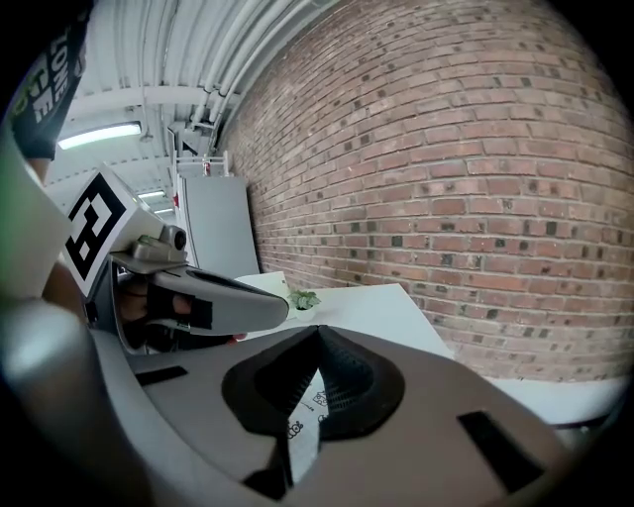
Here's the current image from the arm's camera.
Along the depth axis, the spot at pixel x=329, y=186 lies beyond the spot at pixel x=432, y=137 by 34 centimetres.
The image puts the spot at pixel x=215, y=233 at a depth of 107 centimetres.
Looking through the camera, the spot at pixel x=384, y=231 is about 55 centimetres away.
